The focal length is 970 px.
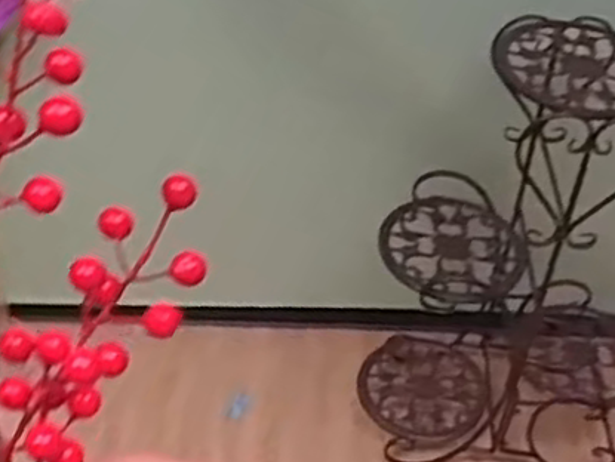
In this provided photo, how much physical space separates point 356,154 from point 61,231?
0.530 m

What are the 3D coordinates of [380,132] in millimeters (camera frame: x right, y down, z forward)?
(109, -148, 1462)

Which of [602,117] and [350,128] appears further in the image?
[350,128]

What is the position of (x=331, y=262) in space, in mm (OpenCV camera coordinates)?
(42, 56, 1718)

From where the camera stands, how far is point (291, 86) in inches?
53.43

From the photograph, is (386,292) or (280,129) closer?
(280,129)

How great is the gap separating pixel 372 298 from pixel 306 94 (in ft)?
1.835

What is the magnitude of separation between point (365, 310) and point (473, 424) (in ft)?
1.060

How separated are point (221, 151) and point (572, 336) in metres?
0.695

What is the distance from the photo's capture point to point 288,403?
194.6 cm

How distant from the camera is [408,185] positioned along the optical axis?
5.102 ft

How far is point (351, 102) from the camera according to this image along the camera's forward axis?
4.627 ft

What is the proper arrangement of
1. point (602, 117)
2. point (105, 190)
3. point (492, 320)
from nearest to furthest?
point (602, 117) < point (105, 190) < point (492, 320)

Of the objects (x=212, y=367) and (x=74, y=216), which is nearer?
(x=74, y=216)

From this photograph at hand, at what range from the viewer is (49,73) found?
372 mm

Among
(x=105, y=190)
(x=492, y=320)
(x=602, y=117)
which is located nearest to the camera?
(x=602, y=117)

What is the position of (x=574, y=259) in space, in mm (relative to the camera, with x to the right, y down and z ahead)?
(378, 41, 1384)

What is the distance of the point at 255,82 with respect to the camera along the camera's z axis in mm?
1337

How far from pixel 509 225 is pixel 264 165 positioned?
39.3cm

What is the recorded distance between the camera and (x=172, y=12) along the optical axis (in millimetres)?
1211

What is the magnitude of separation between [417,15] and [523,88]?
0.182m

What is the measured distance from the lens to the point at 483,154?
1.486m

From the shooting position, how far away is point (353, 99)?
4.609 ft
